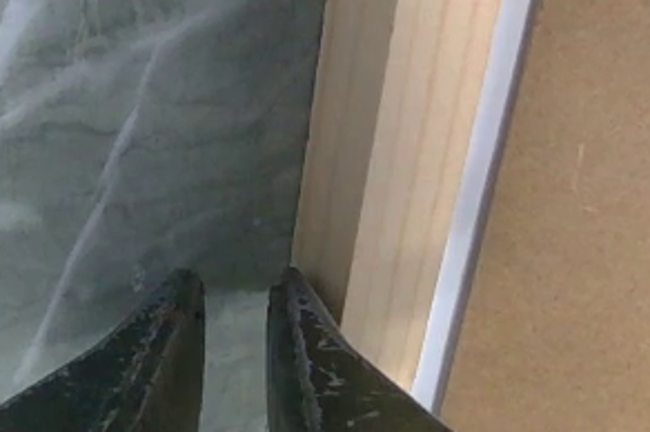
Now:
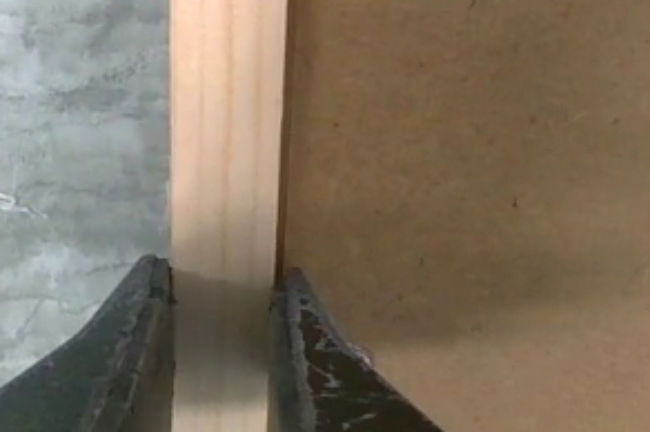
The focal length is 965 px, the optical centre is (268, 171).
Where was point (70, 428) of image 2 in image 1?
on the gripper
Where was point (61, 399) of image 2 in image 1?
on the gripper
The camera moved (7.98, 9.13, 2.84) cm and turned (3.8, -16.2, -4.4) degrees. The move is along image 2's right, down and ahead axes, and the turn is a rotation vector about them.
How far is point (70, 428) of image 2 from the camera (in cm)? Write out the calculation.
In image 1: it moves with the camera, so can't triangulate
Depth by eye ≈ 8.4 cm
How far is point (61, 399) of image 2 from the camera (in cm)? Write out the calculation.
In image 1: it moves with the camera, so can't triangulate
Depth by eye ≈ 9.1 cm
